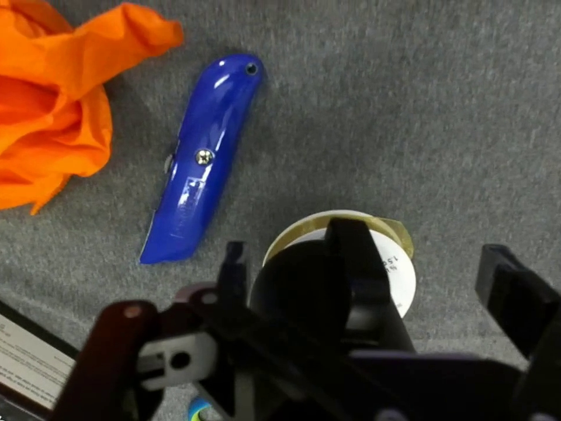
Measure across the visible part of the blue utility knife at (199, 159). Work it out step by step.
Actual span ~ 3.2 cm
Edges: (175, 151), (229, 170)
Span in pixels = sqrt((229 - 175)**2 + (170 - 151)**2) = 57 px
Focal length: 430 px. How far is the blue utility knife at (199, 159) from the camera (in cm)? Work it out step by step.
Distance = focal length * actual span / span in pixels = 430 * 3.2 / 57 = 24.1 cm
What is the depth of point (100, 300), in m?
0.297
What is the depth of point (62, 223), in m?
0.266
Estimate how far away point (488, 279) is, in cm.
15.4
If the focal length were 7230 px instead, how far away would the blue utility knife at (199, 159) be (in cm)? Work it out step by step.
Distance = focal length * actual span / span in pixels = 7230 * 3.2 / 57 = 405.9 cm
